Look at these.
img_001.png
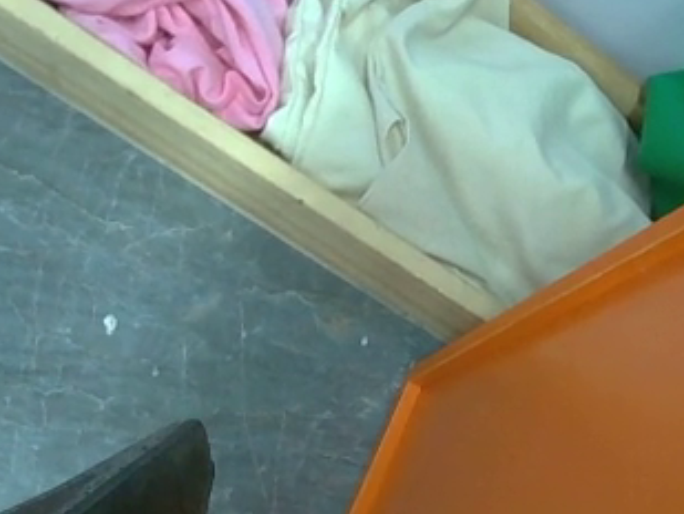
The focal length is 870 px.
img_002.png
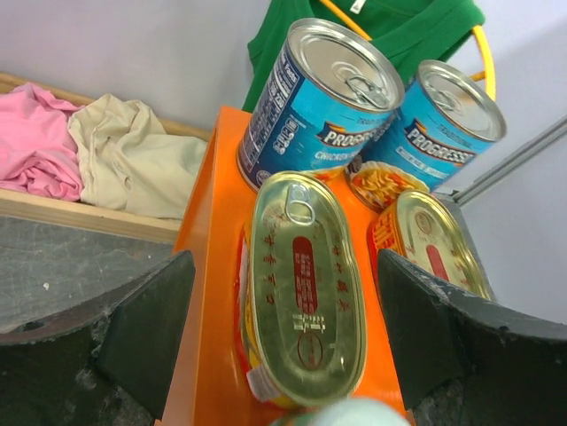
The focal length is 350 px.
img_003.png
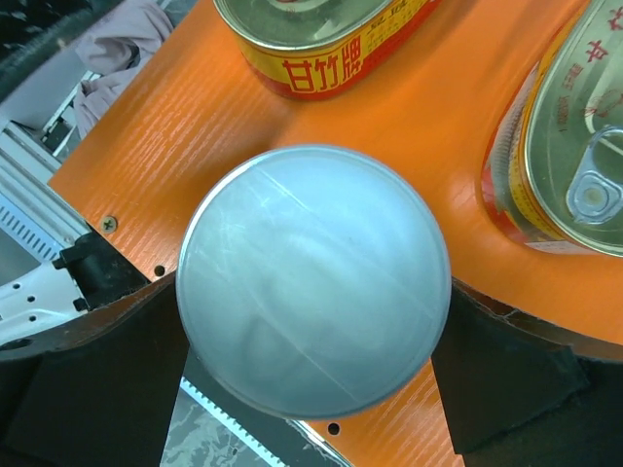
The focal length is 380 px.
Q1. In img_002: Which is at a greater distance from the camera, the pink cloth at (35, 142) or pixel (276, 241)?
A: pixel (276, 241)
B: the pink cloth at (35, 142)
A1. B

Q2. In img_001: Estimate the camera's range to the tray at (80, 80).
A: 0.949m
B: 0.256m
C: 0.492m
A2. C

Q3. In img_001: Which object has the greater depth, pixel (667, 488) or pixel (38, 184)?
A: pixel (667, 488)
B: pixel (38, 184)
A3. B

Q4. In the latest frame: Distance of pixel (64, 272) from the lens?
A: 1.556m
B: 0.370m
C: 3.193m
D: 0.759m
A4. B

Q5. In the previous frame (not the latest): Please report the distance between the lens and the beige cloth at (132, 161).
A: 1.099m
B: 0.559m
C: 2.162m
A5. B

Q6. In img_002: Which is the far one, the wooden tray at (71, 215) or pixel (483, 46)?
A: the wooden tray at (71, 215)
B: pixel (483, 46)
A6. A

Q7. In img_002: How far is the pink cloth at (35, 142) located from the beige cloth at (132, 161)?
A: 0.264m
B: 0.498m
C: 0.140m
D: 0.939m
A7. C

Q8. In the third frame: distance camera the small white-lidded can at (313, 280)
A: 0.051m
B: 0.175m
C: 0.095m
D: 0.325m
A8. C

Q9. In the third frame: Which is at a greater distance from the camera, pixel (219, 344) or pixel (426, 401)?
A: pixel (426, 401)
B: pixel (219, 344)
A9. A

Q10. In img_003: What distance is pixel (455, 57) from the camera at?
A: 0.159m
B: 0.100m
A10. A

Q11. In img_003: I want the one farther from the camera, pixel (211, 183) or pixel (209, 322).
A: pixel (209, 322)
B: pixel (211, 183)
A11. B

